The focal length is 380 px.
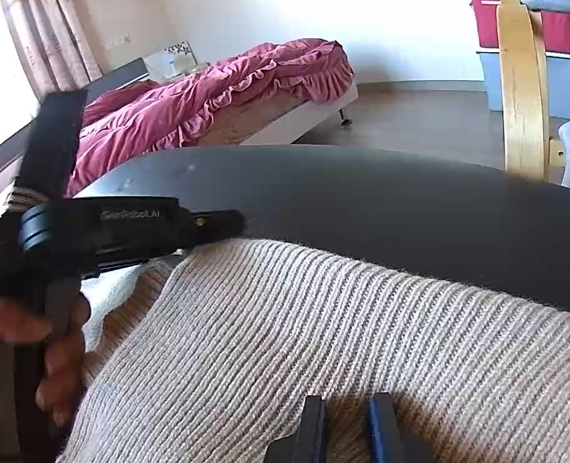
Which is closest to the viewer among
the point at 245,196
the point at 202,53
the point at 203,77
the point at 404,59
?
the point at 245,196

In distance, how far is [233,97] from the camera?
1360 mm

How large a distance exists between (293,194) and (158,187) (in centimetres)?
23.3

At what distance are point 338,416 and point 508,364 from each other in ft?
0.179

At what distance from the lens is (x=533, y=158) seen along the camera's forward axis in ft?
0.835

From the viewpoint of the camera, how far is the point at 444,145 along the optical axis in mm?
1508

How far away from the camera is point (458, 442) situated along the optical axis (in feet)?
0.279

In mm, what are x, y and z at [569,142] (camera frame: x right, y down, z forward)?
(394, -152, 431)

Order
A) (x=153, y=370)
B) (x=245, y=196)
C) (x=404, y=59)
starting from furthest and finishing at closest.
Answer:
1. (x=404, y=59)
2. (x=245, y=196)
3. (x=153, y=370)

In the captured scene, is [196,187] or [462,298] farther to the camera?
[196,187]

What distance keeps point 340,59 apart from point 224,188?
5.581 ft

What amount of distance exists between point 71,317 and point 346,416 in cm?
15.7

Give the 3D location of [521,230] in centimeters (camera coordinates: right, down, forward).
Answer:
(12.9, -0.6, 18.4)

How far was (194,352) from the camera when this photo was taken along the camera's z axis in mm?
142

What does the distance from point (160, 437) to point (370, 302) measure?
90 mm

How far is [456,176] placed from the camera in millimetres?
251

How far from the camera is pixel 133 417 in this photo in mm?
129

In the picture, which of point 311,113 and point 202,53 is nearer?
point 311,113

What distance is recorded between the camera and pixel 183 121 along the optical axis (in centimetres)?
124.1

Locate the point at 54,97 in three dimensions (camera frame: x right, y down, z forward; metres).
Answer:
(-0.141, -0.088, 0.193)

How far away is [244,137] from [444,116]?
1037mm

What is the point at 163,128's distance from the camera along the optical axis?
1.196 m
